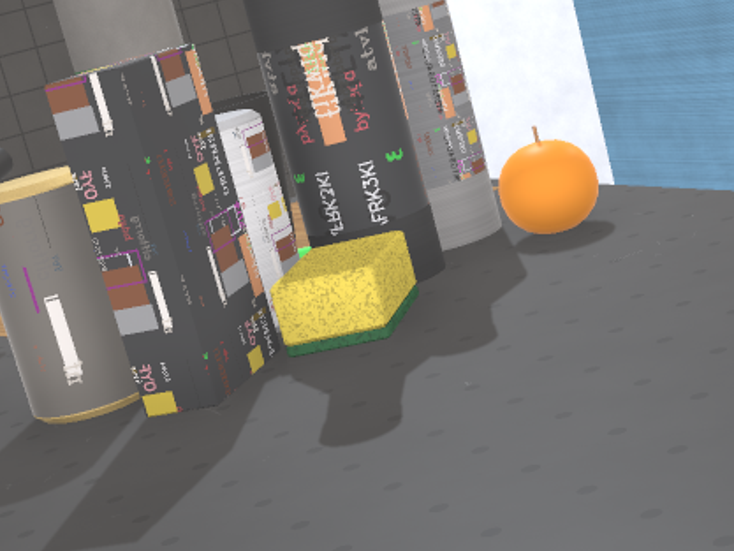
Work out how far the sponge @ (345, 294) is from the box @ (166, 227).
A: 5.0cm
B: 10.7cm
B
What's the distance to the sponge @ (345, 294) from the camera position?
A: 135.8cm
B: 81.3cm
B
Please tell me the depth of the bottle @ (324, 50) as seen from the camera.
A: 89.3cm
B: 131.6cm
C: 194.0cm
A
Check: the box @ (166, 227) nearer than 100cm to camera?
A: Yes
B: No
A
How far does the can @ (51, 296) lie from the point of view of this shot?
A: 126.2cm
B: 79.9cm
B
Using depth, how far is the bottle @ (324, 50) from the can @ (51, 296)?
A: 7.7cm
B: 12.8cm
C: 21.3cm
C
